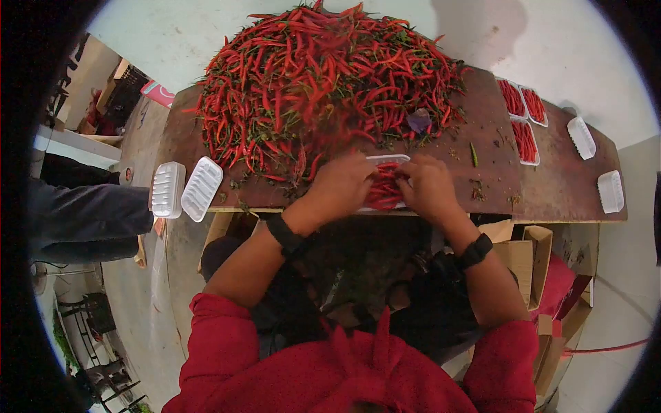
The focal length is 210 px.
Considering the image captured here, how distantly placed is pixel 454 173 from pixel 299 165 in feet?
0.97

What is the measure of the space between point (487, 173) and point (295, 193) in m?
0.39

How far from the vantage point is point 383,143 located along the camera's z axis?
0.38 metres

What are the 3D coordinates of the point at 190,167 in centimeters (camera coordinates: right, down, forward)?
(-39.9, -12.9, 40.8)

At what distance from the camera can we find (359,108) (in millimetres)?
361

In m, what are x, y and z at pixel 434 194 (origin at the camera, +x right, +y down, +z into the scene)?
(0.123, -0.034, 0.289)

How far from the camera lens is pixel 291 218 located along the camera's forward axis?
27.6cm

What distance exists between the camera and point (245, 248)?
25.9cm

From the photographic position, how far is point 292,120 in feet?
1.11

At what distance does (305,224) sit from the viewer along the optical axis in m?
0.27

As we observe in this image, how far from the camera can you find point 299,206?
28.3 cm

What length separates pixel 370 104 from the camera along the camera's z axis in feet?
1.18

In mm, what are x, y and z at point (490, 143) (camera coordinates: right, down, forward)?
(314, -168, 371)

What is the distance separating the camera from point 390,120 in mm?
372
